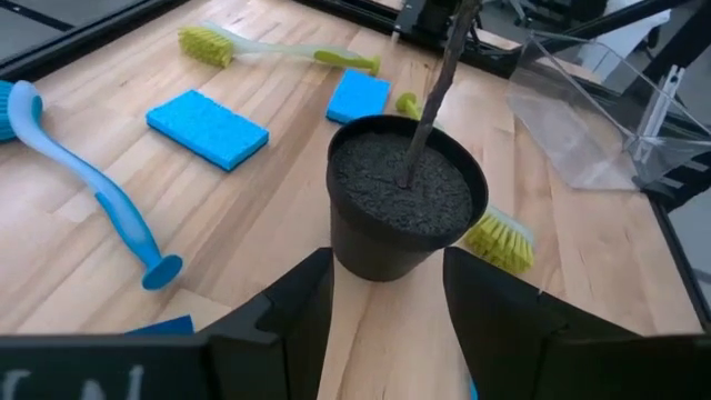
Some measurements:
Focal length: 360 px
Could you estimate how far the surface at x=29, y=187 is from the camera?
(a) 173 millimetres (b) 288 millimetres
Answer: b
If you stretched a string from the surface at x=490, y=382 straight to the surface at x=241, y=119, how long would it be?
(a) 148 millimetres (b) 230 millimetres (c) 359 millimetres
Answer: c
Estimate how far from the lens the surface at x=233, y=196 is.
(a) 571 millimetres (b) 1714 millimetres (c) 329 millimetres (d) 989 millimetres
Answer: c
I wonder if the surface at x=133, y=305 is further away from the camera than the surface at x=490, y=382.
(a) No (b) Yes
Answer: b
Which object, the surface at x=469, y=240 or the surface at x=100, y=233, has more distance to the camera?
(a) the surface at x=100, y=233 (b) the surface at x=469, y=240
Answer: b
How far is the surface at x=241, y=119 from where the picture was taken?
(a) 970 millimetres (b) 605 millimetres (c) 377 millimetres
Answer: c
